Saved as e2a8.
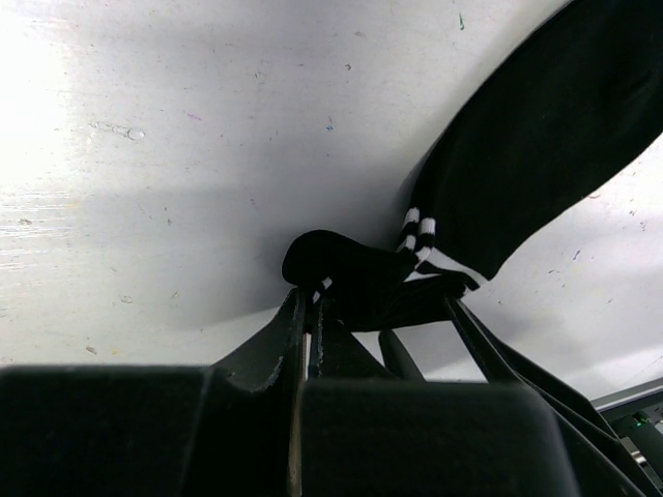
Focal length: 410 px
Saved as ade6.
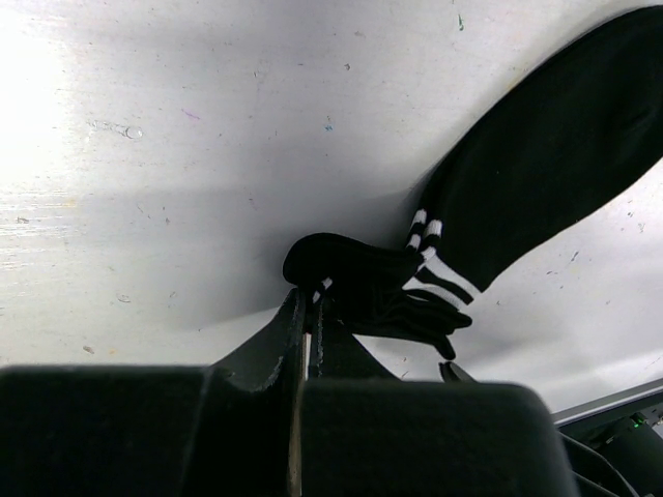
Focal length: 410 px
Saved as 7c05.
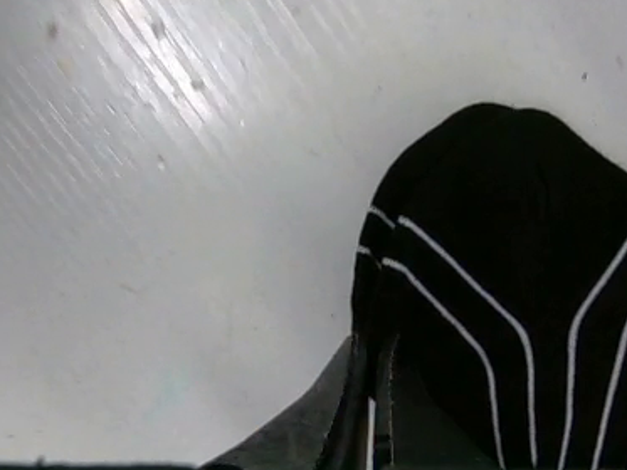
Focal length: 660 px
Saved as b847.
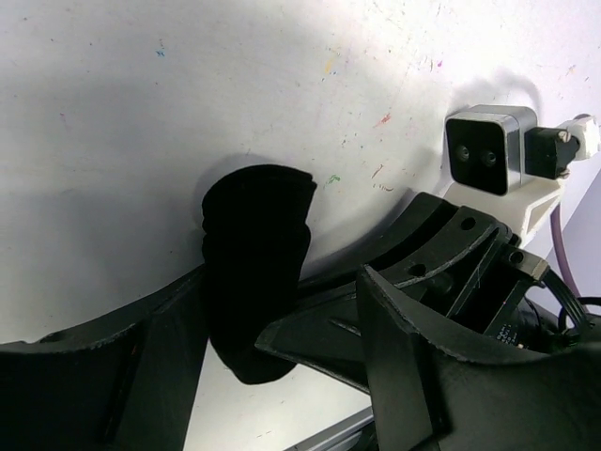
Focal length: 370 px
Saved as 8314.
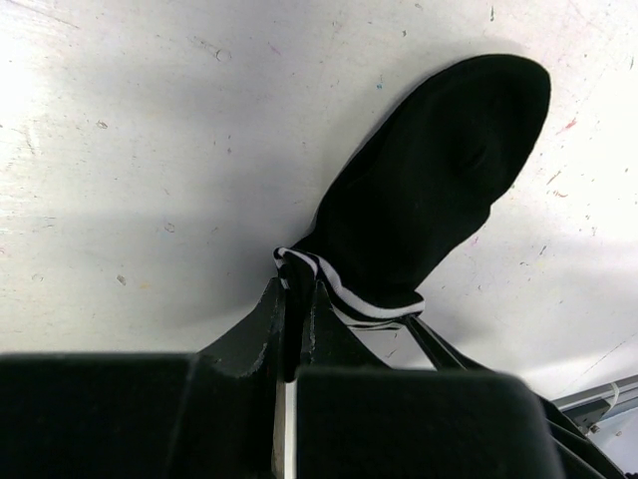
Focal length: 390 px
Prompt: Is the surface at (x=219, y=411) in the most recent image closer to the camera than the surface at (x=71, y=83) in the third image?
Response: Yes.

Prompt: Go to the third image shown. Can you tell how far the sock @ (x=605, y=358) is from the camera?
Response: 15.8 centimeters.

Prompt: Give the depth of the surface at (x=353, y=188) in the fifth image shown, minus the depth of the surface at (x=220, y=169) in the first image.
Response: 3.0 centimeters.

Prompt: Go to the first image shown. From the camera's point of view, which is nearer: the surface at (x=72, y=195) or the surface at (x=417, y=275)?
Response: The surface at (x=72, y=195).

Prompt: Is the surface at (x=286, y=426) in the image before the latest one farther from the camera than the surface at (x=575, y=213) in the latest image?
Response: Yes.

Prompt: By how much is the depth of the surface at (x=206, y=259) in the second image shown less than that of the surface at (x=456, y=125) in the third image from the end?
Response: 2.0 centimeters.

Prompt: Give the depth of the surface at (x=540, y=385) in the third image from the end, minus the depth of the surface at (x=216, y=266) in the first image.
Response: 2.8 centimeters.

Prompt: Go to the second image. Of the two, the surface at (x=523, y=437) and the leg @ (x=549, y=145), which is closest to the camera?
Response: The surface at (x=523, y=437).

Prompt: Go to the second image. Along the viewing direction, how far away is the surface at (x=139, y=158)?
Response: 10.4 centimeters.

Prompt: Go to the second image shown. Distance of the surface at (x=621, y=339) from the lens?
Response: 30.4 centimeters.

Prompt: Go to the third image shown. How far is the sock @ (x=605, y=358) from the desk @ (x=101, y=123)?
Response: 13.5 centimeters.

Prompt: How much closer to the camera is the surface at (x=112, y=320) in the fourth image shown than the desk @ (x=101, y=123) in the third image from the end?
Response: 7.6 centimeters.

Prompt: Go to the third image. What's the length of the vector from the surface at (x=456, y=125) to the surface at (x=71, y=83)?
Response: 8.9 centimeters.

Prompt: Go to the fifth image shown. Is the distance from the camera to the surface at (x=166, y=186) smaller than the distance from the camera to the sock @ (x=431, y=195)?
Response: Yes.

